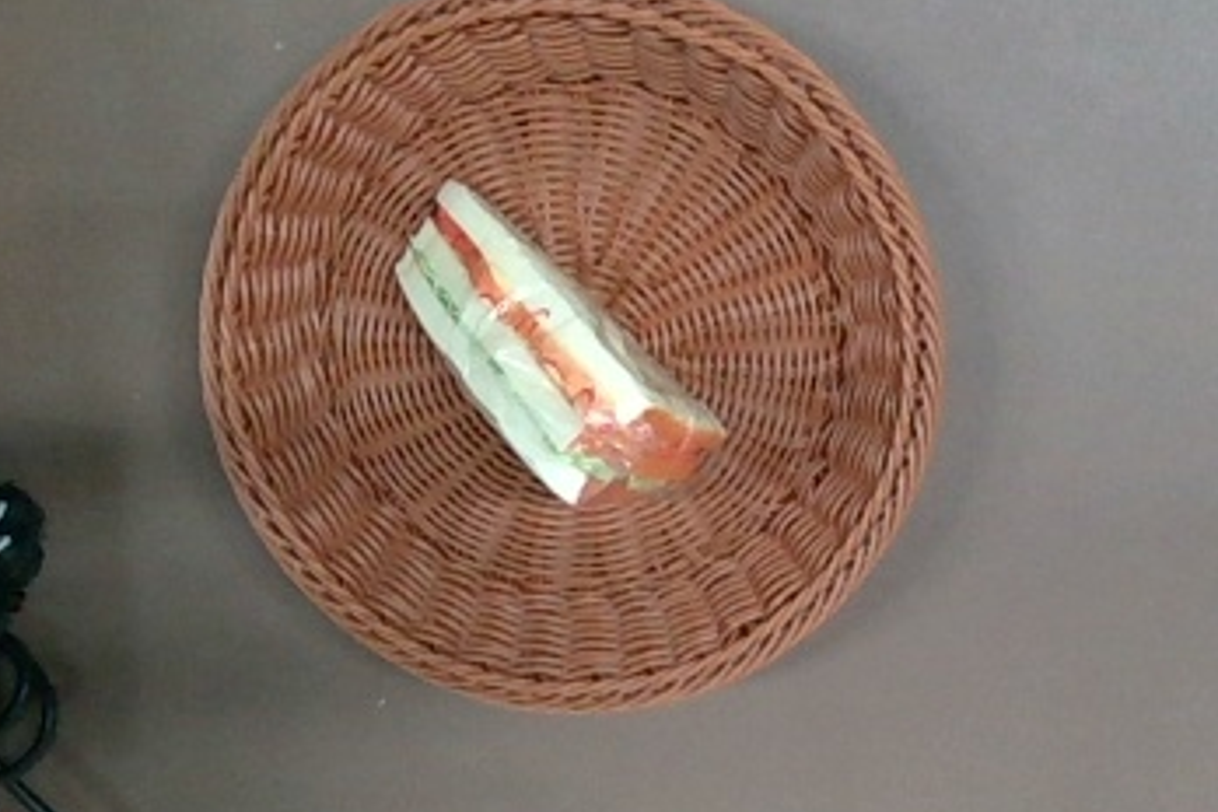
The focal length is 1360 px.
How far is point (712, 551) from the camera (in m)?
0.594
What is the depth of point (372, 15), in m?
0.554
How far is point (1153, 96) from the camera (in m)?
0.565
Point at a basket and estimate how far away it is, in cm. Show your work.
Position in the image: (684, 162)
Edge pixels: (204, 339), (939, 339)
Size in the image = 939 − 204 = 735 px
True size ≈ 28.8 cm
Distance from the camera = focal length × true size / size in the image = 1360 × 28.8 / 735 = 53.3 cm
